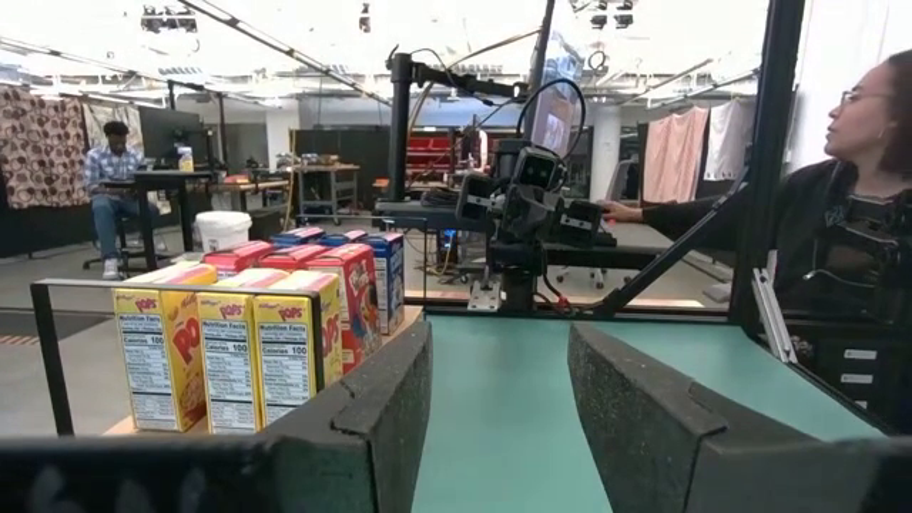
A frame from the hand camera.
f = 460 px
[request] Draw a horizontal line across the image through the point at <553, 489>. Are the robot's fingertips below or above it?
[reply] Above
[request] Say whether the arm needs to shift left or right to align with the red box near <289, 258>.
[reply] Left
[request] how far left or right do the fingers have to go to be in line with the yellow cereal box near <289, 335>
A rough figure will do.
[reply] 0.13m to the left
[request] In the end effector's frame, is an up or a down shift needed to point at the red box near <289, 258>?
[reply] Down
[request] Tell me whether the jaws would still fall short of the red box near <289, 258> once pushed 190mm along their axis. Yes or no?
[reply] Yes
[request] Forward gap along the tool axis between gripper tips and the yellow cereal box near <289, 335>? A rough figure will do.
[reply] 0.20m
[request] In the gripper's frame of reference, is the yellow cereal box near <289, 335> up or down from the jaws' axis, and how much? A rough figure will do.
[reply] 0.11m down
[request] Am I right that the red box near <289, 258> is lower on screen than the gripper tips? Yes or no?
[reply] No
